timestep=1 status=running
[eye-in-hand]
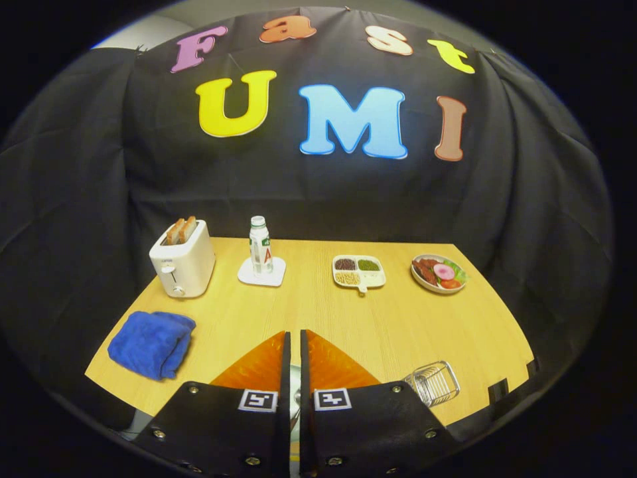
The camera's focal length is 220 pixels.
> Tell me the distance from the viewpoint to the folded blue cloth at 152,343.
Somewhere near 0.272 m.
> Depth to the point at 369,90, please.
Its depth is about 0.557 m.
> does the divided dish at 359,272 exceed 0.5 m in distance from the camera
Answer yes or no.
Yes
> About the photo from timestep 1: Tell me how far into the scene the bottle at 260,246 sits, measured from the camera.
Roughly 0.546 m.
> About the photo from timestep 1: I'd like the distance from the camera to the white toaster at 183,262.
0.424 m from the camera.
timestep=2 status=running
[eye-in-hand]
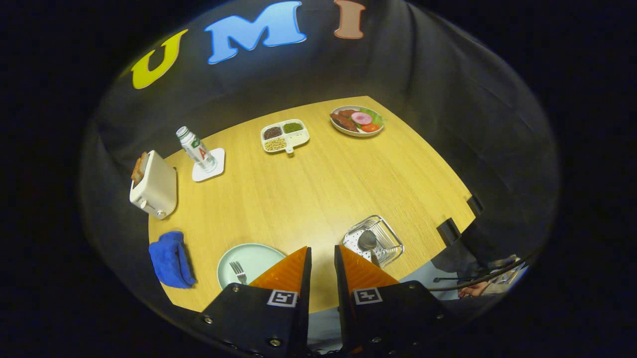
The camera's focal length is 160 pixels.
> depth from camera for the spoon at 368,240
Estimated at 0.298 m.
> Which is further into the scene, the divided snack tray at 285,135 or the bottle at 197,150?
The divided snack tray, it's more distant.
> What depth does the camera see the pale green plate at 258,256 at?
I'd say 0.298 m.
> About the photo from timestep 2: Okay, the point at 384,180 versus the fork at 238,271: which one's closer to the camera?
The fork at 238,271 is nearer the lens.
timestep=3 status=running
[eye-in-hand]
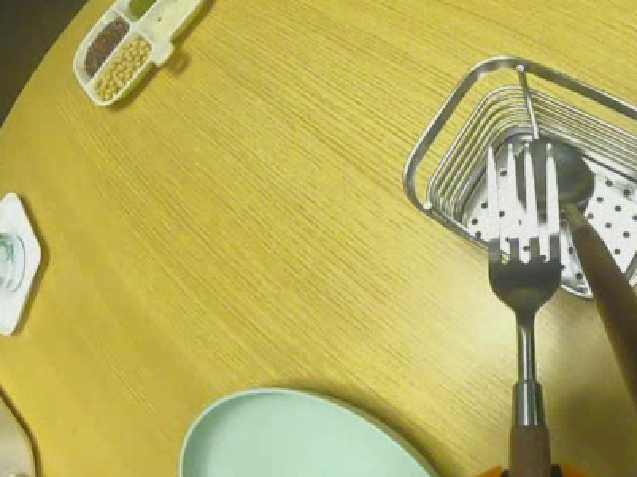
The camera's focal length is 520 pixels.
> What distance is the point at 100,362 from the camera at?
About 0.405 m from the camera.
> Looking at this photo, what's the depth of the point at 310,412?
Maybe 0.285 m.
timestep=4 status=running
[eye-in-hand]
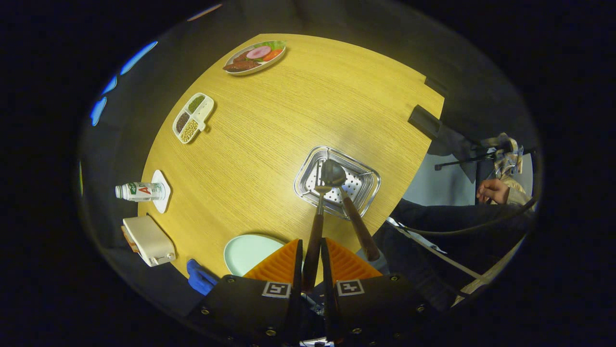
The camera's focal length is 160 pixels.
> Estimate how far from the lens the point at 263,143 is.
The point at 263,143 sits about 0.306 m away.
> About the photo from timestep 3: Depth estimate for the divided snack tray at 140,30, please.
It's roughly 0.466 m from the lens.
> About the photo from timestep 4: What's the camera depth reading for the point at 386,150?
Estimated at 0.270 m.
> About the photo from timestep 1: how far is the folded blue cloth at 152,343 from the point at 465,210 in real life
~1.177 m
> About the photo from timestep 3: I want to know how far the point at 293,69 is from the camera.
Roughly 0.364 m from the viewpoint.
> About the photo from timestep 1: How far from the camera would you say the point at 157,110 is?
Around 0.501 m.
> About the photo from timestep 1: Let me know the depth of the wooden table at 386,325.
Somewhere near 0.466 m.
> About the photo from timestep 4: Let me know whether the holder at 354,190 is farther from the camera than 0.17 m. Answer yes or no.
Yes
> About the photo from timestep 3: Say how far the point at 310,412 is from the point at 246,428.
That's roughly 0.050 m.
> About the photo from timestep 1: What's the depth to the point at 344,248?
That's 0.818 m.
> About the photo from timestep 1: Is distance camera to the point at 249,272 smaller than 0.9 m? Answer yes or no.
Yes
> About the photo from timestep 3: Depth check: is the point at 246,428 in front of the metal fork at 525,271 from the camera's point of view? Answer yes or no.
No
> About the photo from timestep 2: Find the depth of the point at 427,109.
Looks like 0.650 m.
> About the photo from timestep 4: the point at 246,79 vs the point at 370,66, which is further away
The point at 246,79 is deeper.
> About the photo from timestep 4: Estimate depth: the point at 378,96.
I'd estimate 0.279 m.
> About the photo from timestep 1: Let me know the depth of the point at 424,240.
Somewhere near 0.897 m.
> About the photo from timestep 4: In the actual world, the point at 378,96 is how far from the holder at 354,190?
Around 0.243 m, point to point.
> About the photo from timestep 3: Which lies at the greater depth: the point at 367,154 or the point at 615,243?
I'd go with the point at 367,154.
